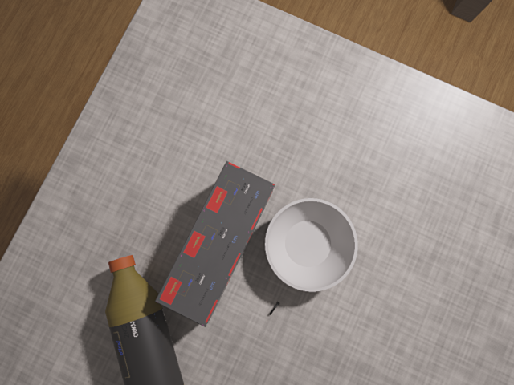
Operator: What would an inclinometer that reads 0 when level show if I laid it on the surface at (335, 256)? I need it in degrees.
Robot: Around 44°
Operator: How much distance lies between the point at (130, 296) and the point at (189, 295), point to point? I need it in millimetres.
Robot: Around 76 mm
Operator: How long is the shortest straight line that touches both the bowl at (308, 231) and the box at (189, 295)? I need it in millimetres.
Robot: Around 14 mm
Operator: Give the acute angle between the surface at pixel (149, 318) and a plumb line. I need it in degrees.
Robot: Around 45°
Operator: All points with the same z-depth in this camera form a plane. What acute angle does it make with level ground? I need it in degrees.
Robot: Around 7°
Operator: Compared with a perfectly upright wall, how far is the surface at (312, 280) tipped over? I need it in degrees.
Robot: Around 37°
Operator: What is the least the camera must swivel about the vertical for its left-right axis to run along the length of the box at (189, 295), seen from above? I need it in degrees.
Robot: Around 64°
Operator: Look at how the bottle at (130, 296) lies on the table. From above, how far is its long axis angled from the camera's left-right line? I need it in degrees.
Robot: Around 72°
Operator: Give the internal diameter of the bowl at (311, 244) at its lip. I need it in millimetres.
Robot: Around 106 mm
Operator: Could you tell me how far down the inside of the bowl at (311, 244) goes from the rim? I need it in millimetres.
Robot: Around 32 mm
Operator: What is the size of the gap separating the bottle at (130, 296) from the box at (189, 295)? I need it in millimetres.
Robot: Around 9 mm
